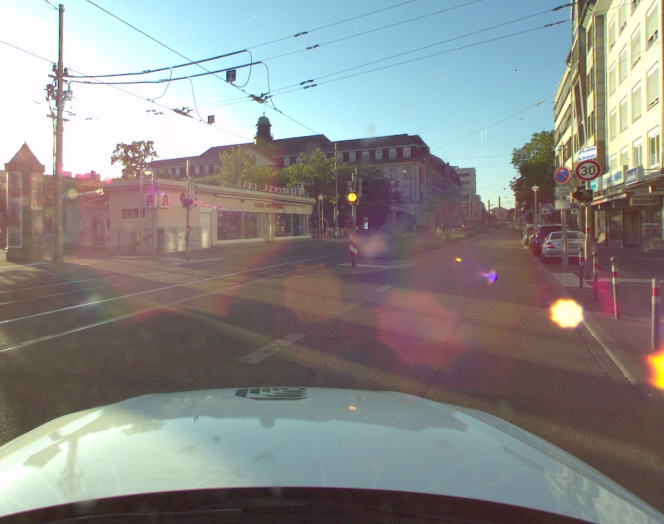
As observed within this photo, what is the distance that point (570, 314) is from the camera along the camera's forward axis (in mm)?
8005

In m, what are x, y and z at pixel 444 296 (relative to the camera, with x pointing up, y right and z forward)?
(-0.65, 2.19, 9.49)

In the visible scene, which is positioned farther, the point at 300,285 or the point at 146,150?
the point at 146,150

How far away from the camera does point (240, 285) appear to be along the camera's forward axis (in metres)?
10.1

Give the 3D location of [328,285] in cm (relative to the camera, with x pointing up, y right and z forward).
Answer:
(-53, -16, 1068)

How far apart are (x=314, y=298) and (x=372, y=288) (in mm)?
2046

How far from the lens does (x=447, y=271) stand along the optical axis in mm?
14105

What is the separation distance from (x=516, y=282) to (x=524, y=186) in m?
71.4

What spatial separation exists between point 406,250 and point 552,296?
1060cm

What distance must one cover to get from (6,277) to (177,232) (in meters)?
12.7

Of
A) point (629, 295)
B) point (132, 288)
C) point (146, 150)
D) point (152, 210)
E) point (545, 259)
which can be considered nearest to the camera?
point (132, 288)

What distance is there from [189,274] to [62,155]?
10.0 metres

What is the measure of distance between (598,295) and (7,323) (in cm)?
1088

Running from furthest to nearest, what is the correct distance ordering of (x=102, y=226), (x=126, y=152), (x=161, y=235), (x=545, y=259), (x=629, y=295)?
1. (x=126, y=152)
2. (x=102, y=226)
3. (x=161, y=235)
4. (x=545, y=259)
5. (x=629, y=295)

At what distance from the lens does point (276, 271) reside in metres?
13.6

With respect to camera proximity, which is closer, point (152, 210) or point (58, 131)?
point (58, 131)

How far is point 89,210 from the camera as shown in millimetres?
30302

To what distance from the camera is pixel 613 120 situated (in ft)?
107

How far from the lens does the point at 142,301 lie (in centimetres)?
780

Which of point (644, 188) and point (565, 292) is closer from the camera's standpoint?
point (565, 292)

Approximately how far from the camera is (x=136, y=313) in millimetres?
6710

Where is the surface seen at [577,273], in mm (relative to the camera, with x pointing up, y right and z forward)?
(-258, 6942, 14082)

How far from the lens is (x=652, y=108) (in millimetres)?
23728
